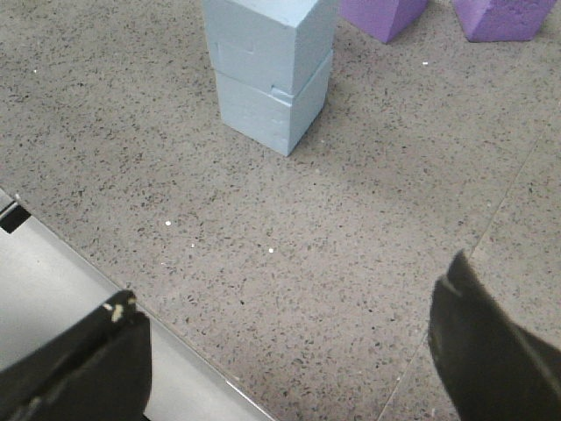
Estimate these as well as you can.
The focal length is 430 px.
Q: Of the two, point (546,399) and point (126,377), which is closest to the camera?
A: point (546,399)
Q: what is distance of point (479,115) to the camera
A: 351 mm
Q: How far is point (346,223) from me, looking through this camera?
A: 301 mm
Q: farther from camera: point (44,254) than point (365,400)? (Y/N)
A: Y
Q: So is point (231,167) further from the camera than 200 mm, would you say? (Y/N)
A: Y
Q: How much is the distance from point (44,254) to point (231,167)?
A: 1082 mm
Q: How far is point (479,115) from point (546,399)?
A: 324 mm
